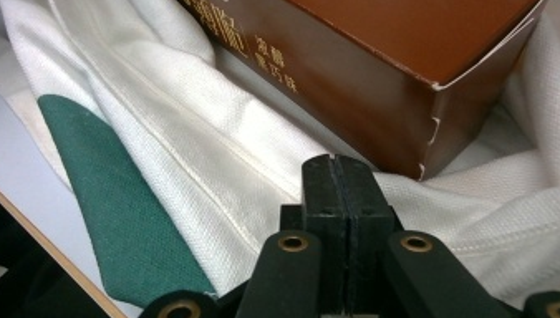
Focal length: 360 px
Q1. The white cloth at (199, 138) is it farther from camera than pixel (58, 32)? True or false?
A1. False

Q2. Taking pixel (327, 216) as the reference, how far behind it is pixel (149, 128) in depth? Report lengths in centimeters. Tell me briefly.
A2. Something like 3.7 centimeters.

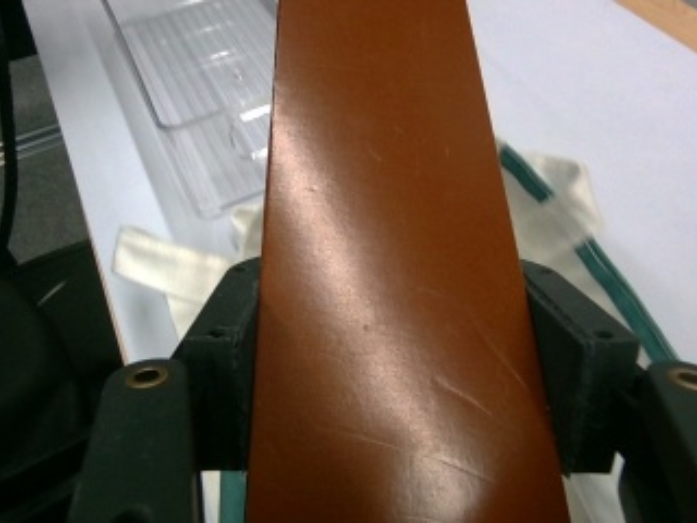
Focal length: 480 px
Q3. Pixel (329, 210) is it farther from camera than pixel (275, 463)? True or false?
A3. True

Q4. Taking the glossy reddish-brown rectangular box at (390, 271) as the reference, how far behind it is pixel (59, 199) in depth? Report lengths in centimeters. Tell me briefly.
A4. Something like 106.2 centimeters.

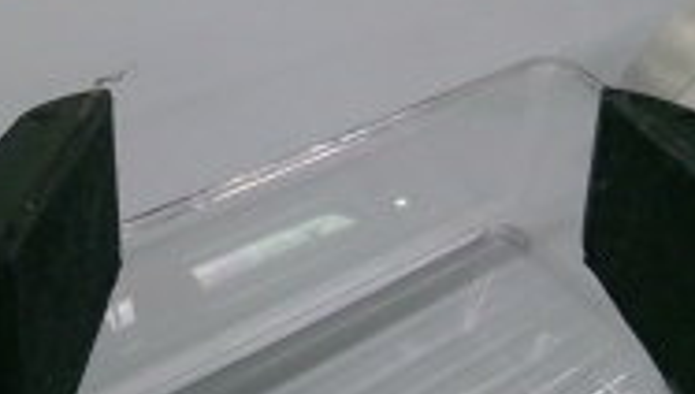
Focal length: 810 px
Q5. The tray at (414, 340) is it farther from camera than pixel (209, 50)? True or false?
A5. False

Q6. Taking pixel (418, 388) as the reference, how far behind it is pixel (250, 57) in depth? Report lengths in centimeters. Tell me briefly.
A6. Something like 11.2 centimeters.

